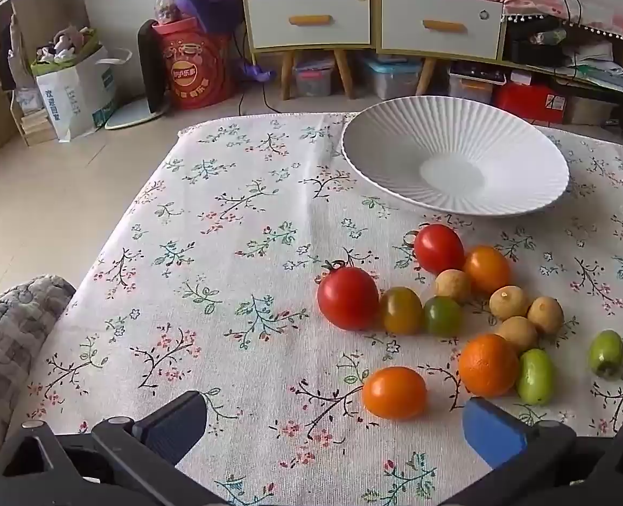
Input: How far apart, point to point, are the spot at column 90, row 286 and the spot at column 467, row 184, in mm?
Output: That's roughly 343 millimeters.
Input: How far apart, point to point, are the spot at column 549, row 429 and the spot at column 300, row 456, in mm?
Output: That's roughly 149 millimeters.
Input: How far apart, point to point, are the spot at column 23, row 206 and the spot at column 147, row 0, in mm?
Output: That's roughly 879 millimeters.
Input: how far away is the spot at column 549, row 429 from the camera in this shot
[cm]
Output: I'd say 8.0 centimeters.
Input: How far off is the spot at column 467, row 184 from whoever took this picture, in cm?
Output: It's roughly 34.4 centimeters from the lens.
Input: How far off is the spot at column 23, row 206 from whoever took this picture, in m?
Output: 1.074 meters, roughly.
